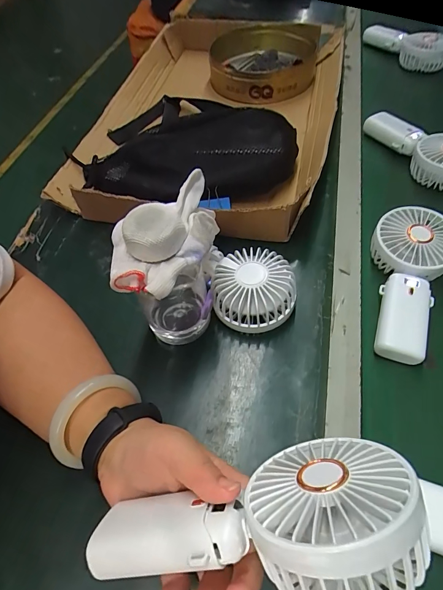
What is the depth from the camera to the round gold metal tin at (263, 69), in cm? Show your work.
Edges: (209, 64), (315, 64)
True span across the line of sight ≈ 19.5 cm
Apparent span = 315 - 209 = 106 px
Focal length ≈ 340 px
Depth = focal length * true span / apparent span = 340 * 19.5 / 106 = 62.5 cm
